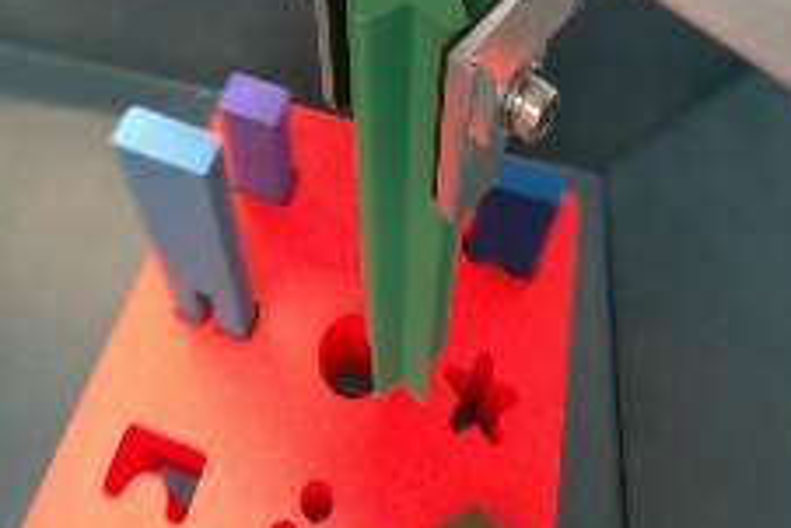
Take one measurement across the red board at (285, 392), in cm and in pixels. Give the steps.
True span ~ 22.9 cm
Edge pixels: (114, 335), (559, 483)
Span in the image = sqrt((559 - 114)**2 + (483 - 335)**2) = 469 px
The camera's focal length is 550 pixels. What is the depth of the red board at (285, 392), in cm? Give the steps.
Depth = focal length * true span / span in the image = 550 * 22.9 / 469 = 26.9 cm
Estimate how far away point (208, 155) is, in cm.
20.5
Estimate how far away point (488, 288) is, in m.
0.305
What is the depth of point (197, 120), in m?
0.410
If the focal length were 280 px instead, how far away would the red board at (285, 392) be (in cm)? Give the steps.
Depth = focal length * true span / span in the image = 280 * 22.9 / 469 = 13.7 cm
